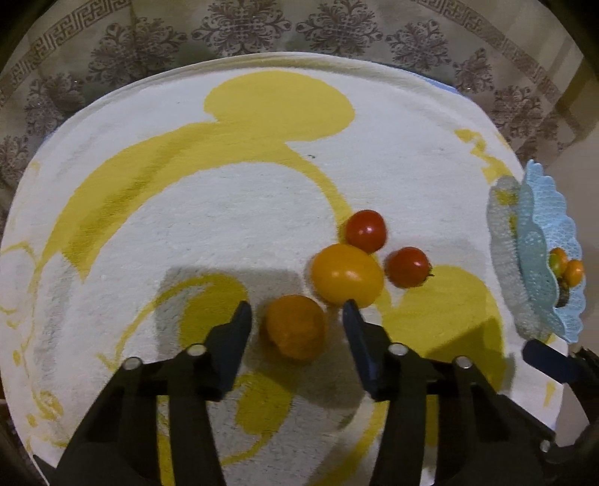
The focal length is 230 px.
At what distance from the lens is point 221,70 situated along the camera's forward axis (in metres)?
0.214

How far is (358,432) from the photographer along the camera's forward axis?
0.109 m

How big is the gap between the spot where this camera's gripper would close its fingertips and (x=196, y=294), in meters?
0.062

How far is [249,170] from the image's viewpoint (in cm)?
16.0

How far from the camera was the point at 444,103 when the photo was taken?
22.1 cm

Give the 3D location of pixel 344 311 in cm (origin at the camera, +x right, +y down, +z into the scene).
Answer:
(2.4, 3.3, 11.3)

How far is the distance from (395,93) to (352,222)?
0.214m

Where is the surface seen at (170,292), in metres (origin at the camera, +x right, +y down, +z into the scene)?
(-0.080, 0.030, 0.128)

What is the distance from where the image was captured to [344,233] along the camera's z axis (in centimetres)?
14.5

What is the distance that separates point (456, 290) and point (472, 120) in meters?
0.260

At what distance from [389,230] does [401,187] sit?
0.044 m

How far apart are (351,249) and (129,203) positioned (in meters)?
0.162

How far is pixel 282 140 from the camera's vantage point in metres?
0.174

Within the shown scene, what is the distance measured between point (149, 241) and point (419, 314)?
194 millimetres

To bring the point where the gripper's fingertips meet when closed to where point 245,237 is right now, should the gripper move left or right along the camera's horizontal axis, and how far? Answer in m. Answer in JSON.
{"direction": "left", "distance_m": 0.033}

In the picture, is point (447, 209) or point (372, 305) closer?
point (372, 305)

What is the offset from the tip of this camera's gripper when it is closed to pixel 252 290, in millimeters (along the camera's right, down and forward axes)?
(-27, -8, 6)

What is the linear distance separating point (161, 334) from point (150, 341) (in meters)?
0.011

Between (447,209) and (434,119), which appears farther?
(434,119)

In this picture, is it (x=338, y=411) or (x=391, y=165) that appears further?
(x=391, y=165)

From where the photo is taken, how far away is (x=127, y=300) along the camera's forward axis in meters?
0.120

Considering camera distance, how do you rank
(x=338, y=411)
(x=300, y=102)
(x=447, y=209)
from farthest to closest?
1. (x=300, y=102)
2. (x=447, y=209)
3. (x=338, y=411)

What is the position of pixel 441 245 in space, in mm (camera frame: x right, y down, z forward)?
(115, -1, 159)

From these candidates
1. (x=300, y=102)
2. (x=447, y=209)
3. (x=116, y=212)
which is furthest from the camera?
(x=300, y=102)

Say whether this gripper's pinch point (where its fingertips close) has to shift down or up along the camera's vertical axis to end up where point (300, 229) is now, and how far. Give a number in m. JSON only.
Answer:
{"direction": "up", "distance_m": 0.046}

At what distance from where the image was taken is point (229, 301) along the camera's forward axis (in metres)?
0.132

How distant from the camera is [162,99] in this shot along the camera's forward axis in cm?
18.5
